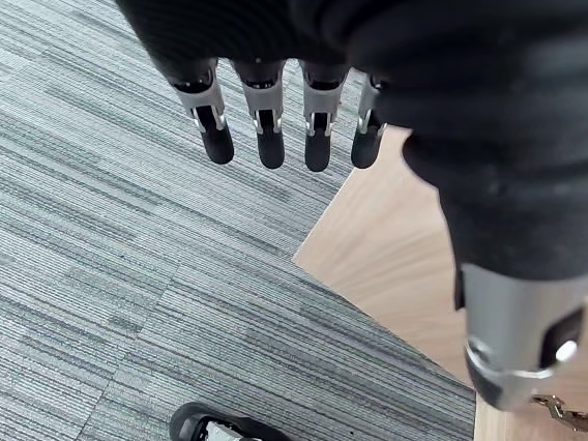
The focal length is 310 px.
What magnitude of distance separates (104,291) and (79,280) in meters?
0.042

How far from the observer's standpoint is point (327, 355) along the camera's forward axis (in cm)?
54.2

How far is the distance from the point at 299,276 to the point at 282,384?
0.596ft

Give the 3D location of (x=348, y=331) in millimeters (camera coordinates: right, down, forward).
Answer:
(100, 202, 566)

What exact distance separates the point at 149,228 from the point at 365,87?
544 millimetres

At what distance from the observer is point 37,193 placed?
55.6 cm

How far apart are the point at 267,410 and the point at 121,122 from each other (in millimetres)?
596

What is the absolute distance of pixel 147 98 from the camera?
68.3 centimetres

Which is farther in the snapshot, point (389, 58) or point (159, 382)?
point (159, 382)

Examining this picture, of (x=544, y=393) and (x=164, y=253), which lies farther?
(x=164, y=253)

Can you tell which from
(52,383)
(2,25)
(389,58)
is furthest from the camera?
(2,25)

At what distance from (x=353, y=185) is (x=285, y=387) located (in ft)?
1.222

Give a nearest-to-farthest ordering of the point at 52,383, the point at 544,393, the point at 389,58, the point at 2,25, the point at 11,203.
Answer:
the point at 389,58 < the point at 544,393 < the point at 52,383 < the point at 11,203 < the point at 2,25

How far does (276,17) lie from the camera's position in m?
0.063

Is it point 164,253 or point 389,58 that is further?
point 164,253

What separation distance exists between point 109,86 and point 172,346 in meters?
0.542

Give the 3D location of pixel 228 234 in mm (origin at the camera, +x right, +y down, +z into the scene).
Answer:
(-123, 26, 598)

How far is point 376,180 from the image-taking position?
0.285 metres

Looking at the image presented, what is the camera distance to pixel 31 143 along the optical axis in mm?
591

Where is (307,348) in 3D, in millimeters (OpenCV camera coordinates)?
(25, 221, 541)

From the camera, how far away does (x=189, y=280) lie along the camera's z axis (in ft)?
1.800

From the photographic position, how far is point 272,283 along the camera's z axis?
57.7 centimetres

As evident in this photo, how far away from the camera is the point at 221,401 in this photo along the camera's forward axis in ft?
1.590
